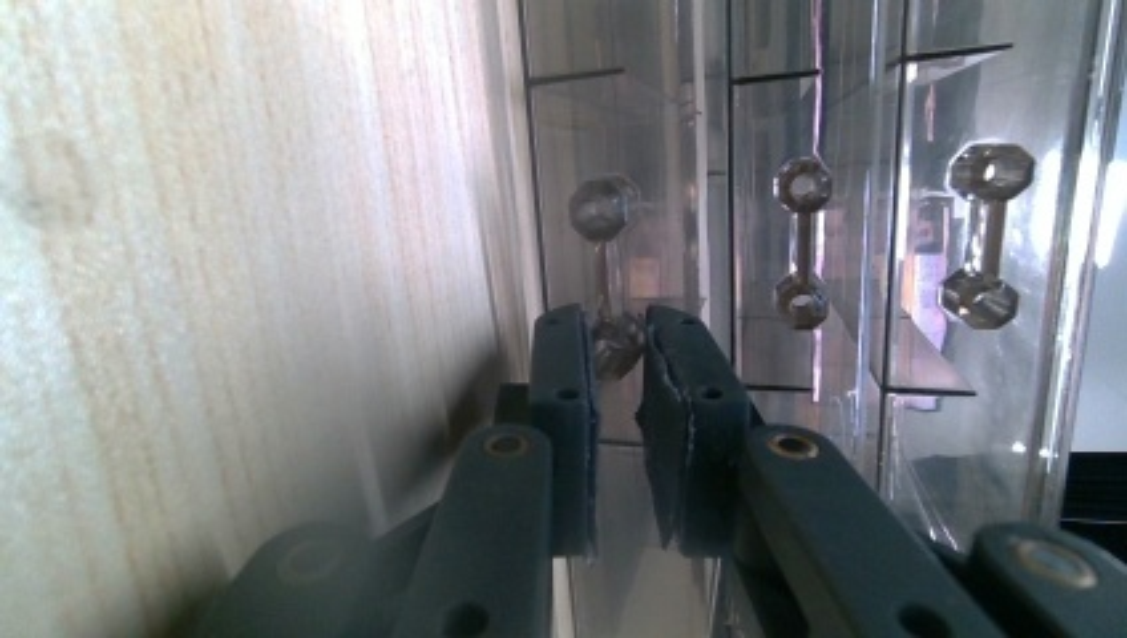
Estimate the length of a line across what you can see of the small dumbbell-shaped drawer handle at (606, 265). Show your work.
Physical size ~ 3.5 cm
Endpoints: (603, 177), (611, 378)
Size in pixels = sqrt((611 - 603)**2 + (378 - 177)**2) = 201 px
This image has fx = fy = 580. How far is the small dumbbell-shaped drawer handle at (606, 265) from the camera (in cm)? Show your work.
Distance = focal length * physical size / size in pixels = 580 * 3.5 / 201 = 10.1 cm
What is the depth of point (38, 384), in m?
0.038
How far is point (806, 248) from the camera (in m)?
0.125
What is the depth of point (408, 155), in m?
0.079
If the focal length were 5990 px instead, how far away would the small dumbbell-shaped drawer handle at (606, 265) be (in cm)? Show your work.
Distance = focal length * physical size / size in pixels = 5990 * 3.5 / 201 = 104.3 cm
